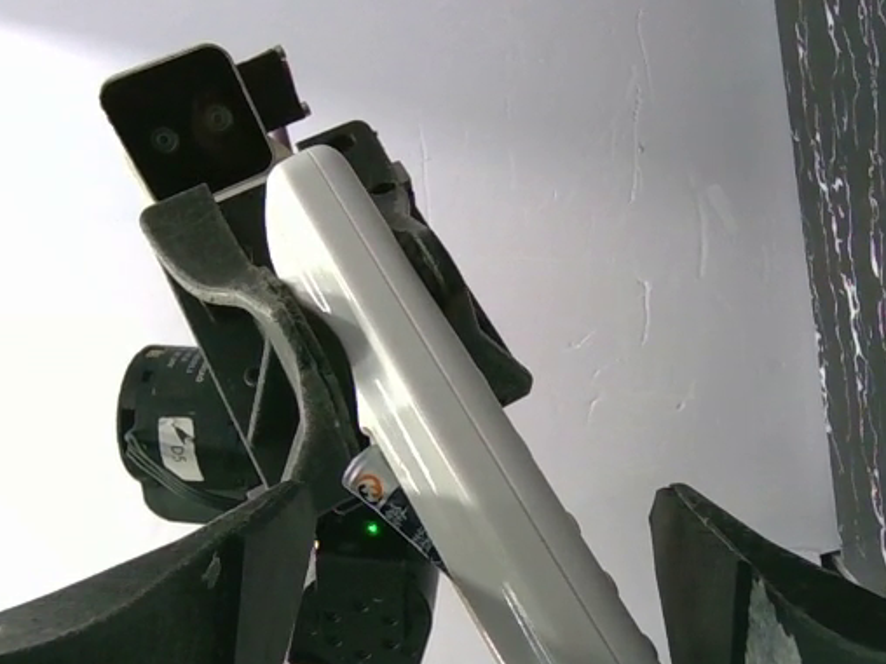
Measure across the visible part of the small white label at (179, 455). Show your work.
Actual size ~ 2.5 cm
Edge pixels: (173, 417), (184, 480)
Apparent size = sqrt((184 - 173)**2 + (480 - 417)**2) = 64 px
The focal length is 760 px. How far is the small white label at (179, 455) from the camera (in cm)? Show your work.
Depth = focal length * actual size / apparent size = 760 * 2.5 / 64 = 29.7 cm
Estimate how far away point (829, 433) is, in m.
0.68
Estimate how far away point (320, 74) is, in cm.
68.2
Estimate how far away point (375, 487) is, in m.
0.14
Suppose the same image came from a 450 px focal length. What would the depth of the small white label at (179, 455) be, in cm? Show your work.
Depth = focal length * actual size / apparent size = 450 * 2.5 / 64 = 17.6 cm
